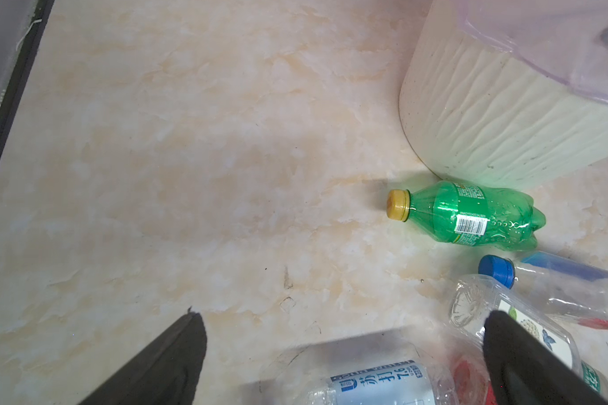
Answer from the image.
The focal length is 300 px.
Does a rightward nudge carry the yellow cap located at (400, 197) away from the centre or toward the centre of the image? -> away from the centre
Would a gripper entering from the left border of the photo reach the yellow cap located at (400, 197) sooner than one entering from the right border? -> no
